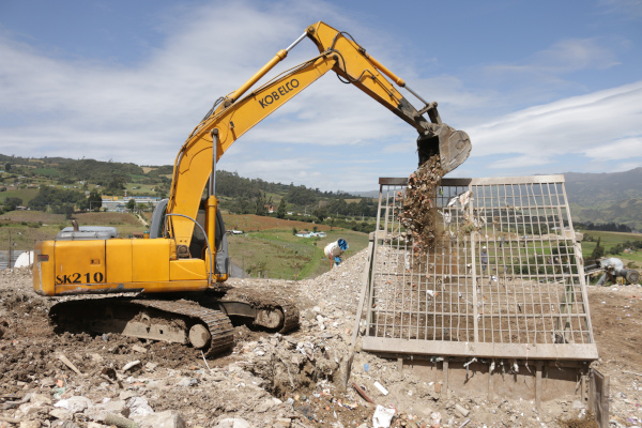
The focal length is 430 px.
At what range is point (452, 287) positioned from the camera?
6367mm

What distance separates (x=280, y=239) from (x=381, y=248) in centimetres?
3215

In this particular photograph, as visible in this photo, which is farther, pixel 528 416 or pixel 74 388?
pixel 528 416

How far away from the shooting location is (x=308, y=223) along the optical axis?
5219cm

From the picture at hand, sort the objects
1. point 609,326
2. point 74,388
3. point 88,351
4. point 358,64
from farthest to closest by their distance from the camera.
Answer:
point 609,326 → point 358,64 → point 88,351 → point 74,388

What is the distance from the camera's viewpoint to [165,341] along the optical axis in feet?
19.3

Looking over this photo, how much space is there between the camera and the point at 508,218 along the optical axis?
6383 millimetres

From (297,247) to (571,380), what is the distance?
27254 millimetres

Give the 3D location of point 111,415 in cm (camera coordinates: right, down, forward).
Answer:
(-171, 165, 348)

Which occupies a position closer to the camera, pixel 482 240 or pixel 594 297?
pixel 482 240

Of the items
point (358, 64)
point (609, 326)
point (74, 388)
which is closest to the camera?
point (74, 388)

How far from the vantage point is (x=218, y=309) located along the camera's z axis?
21.6 feet

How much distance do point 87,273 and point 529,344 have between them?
5.89 metres

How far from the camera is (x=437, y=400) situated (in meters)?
5.60

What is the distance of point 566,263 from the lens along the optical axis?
6.08 meters

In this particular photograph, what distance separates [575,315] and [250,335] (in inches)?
177

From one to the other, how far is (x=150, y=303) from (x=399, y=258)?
3.66m

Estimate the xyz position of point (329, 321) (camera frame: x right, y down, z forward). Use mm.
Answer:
(138, 1845, 7316)

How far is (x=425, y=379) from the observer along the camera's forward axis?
226 inches

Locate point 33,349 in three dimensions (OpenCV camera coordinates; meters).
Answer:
(-3.38, 1.59, 5.02)

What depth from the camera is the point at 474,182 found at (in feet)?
21.3

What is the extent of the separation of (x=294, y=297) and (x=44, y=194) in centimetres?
6688
